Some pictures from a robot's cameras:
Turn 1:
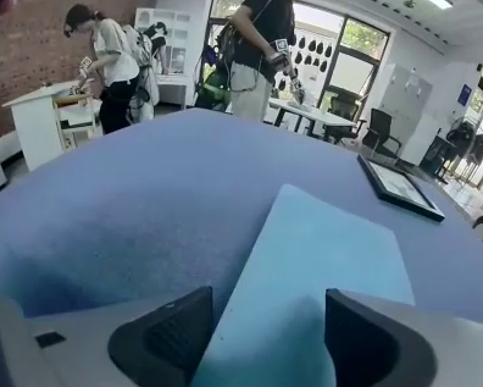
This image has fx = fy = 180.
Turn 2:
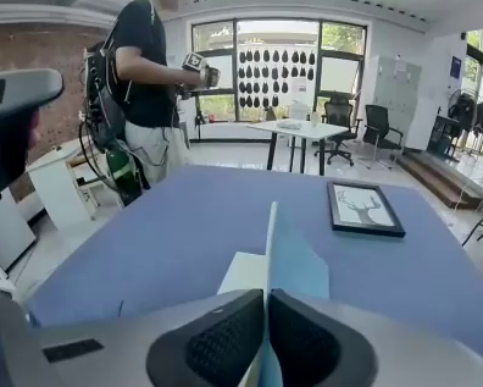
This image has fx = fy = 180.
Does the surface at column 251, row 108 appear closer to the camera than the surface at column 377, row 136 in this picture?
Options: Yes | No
No
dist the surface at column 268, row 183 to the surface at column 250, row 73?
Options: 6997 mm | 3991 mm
3991 mm
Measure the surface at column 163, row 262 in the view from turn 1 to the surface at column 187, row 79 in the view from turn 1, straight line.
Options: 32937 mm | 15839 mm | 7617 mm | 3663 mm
3663 mm
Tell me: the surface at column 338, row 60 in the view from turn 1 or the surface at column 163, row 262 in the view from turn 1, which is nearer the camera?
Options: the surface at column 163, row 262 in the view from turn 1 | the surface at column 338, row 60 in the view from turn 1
the surface at column 163, row 262 in the view from turn 1
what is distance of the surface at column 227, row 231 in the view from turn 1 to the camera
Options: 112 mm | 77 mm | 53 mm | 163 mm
163 mm
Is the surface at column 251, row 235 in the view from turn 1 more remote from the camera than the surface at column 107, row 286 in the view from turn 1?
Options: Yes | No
Yes
